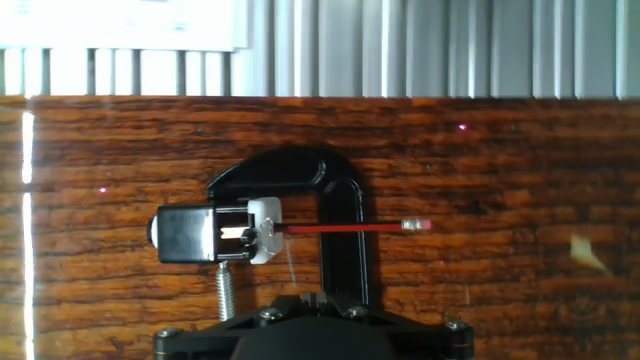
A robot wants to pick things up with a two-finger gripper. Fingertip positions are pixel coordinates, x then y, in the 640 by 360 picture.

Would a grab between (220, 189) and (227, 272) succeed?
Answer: Yes

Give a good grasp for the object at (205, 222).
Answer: [[302, 209], [303, 244]]

